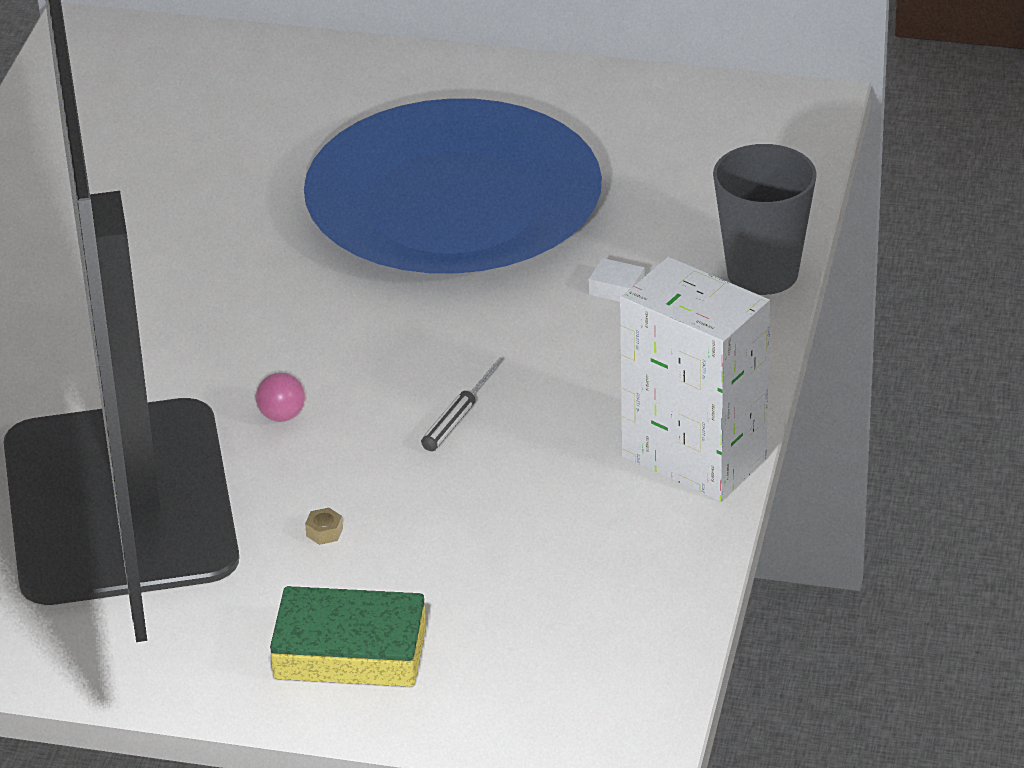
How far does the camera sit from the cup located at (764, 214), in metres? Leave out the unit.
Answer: 2.91
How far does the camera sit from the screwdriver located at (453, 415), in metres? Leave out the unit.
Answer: 2.84
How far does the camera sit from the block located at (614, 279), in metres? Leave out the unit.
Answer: 2.97
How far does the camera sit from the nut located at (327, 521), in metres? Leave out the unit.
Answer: 2.76
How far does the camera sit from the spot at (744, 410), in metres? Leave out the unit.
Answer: 2.74
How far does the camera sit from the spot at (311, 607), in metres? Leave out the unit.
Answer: 2.64
